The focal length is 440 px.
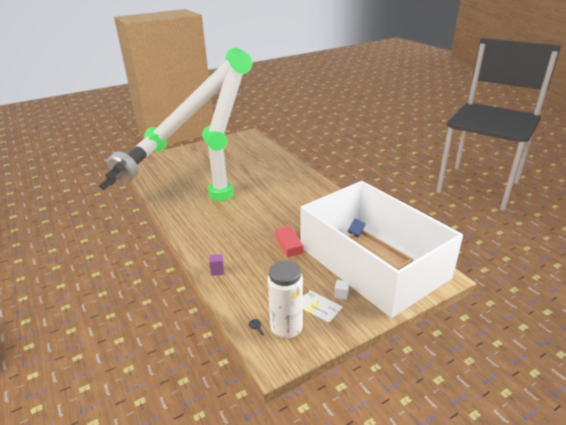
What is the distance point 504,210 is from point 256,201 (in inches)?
74.62

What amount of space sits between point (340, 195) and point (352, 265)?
0.724 ft

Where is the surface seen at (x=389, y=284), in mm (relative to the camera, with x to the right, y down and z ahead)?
(210, 142, 874)

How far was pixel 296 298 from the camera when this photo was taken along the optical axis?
2.673ft

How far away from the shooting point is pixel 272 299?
32.28 inches

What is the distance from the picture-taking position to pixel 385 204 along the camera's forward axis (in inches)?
43.10

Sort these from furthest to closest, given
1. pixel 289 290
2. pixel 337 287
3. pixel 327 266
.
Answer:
1. pixel 327 266
2. pixel 337 287
3. pixel 289 290

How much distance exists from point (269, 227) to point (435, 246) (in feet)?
1.394

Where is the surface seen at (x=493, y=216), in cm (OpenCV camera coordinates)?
(121.5, 2.3, 255.2)

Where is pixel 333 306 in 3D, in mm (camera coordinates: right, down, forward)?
(107, 199, 935)

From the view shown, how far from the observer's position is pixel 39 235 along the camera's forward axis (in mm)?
2508

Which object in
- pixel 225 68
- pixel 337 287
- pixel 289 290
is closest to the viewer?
pixel 289 290

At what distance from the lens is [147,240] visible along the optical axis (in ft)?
8.004

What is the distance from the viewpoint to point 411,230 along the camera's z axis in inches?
41.39

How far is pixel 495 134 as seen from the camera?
242.1 centimetres

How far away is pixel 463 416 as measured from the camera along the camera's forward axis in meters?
1.529

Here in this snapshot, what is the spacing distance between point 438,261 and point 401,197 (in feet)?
6.208

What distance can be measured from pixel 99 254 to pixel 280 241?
1.577 meters

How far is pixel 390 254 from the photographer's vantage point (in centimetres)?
106.3

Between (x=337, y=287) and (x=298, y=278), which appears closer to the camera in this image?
(x=298, y=278)

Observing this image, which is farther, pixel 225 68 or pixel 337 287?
pixel 225 68

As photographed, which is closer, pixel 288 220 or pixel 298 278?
pixel 298 278

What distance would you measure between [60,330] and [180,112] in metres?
1.232
